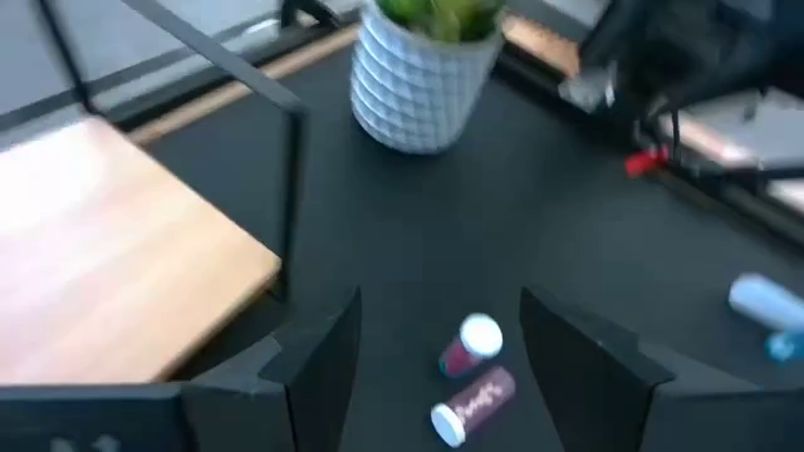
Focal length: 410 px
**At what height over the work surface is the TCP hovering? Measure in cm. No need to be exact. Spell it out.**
Twenty centimetres

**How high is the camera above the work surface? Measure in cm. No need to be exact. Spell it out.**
Thirty centimetres

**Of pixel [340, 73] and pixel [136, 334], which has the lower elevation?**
Pixel [340, 73]

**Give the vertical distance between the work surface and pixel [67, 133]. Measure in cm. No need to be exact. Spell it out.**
Five centimetres

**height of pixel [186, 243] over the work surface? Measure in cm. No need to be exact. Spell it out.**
Five centimetres

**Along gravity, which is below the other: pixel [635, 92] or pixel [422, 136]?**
Pixel [422, 136]

